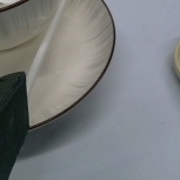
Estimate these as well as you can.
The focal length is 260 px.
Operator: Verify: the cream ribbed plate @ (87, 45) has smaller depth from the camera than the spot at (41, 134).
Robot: No.
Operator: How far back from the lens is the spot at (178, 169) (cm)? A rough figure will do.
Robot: About 18 centimetres.
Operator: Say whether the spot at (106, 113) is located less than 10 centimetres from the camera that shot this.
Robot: No.
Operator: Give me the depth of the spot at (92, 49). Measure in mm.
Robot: About 214 millimetres.
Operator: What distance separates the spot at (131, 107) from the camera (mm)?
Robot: About 200 millimetres.
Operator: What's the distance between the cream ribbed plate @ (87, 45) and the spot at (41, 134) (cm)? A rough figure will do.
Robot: About 8 centimetres.
